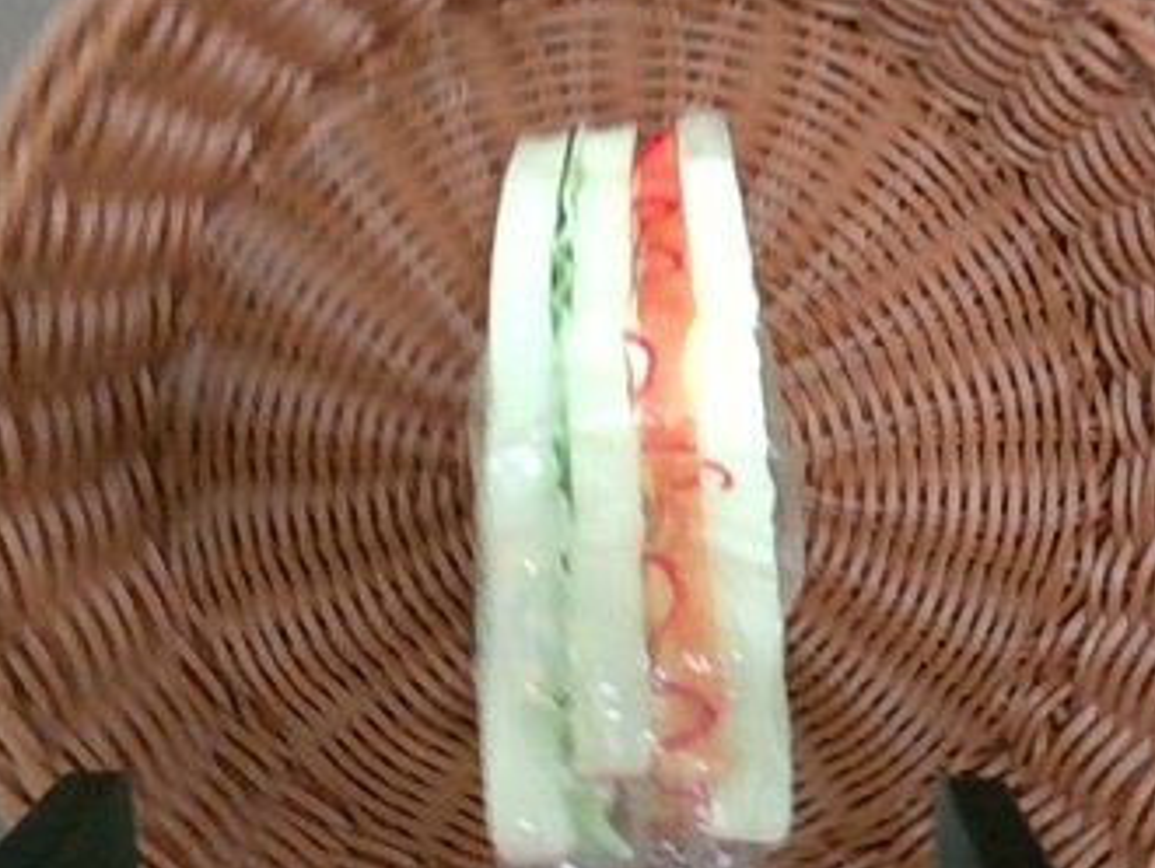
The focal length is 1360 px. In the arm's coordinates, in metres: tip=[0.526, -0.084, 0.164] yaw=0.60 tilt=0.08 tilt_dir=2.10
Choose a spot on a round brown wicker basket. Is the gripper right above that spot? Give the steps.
Round brown wicker basket: at (145, 204)
Where the gripper would land: (564, 678)
Gap right in the image ≈ -0.093 m
Gap up in the image ≈ 0.077 m
Image right, in the arm's axes = (cos(yaw), sin(yaw)) = (cos(0.60), sin(0.60)) = (0.825, 0.565)
Image up, in the arm's axes = (-sin(yaw), cos(yaw)) = (-0.565, 0.825)
Move = gap right × image right + gap up × image up = -0.093 × (0.825, 0.565) + 0.077 × (-0.565, 0.825) = (-0.120, 0.011) m
Target = tip + move = (0.526, -0.084) + (-0.120, 0.011) = (0.406, -0.073) m
Distance to move = √((-0.120)² + 0.011²) = 0.121 m
Lined up (within 0.02 m)? 0.121 ≥ 0.02, so no
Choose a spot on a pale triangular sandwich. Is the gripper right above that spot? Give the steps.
Pale triangular sandwich: at (638, 537)
Where the gripper would land: (564, 678)
Gap right in the image ≈ 0.012 m
Gap up in the image ≈ 0.019 m
Image right, in the arm's axes = (cos(yaw), sin(yaw)) = (cos(0.60), sin(0.60)) = (0.825, 0.565)
Image up, in the arm's axes = (-sin(yaw), cos(yaw)) = (-0.565, 0.825)
Move = gap right × image right + gap up × image up = 0.012 × (0.825, 0.565) + 0.019 × (-0.565, 0.825) = (-0.001, 0.022) m
Target = tip + move = (0.526, -0.084) + (-0.001, 0.022) = (0.525, -0.062) m
Distance to move = √((-0.001)² + 0.022²) = 0.022 m
Lined up (within 0.02 m)? 0.022 ≥ 0.02, so no
